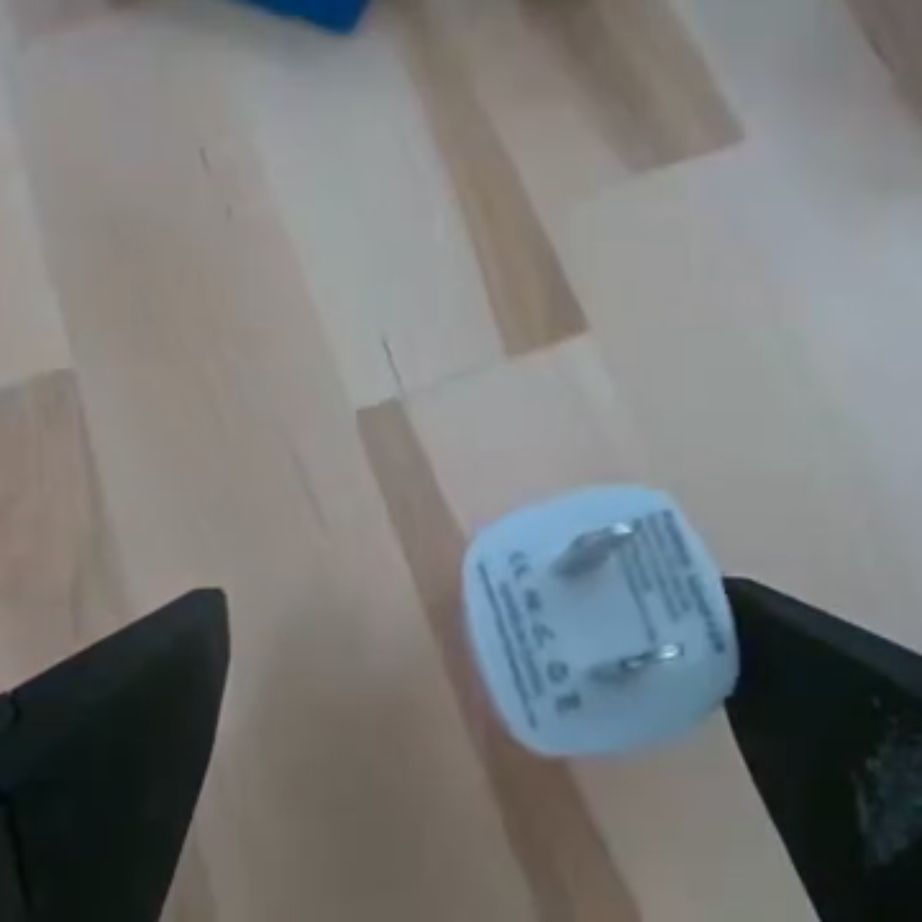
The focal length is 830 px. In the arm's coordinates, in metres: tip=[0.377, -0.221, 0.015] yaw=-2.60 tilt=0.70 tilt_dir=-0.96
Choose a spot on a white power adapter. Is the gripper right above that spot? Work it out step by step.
White power adapter: at (598, 615)
Going straight down, the gripper lands at: (479, 613)
Error right in the picture ≈ 0.013 m
Error up in the picture ≈ -0.003 m
Picture right, in the arm's axes = (cos(yaw), sin(yaw)) = (cos(-2.60), sin(-2.60)) = (-0.857, -0.516)
Picture up, in the arm's axes = (-sin(yaw), cos(yaw)) = (0.516, -0.857)
Move = error right × picture right + error up × picture up = 0.013 × (-0.857, -0.516) + (-0.003) × (0.516, -0.857) = (-0.013, -0.004) m
Target = tip + move = (0.377, -0.221) + (-0.013, -0.004) = (0.364, -0.225) m
Length of the move = √((-0.013)² + (-0.004)²) = 0.014 m
Lined up (within 0.02 m)? 0.014 < 0.02, so yes
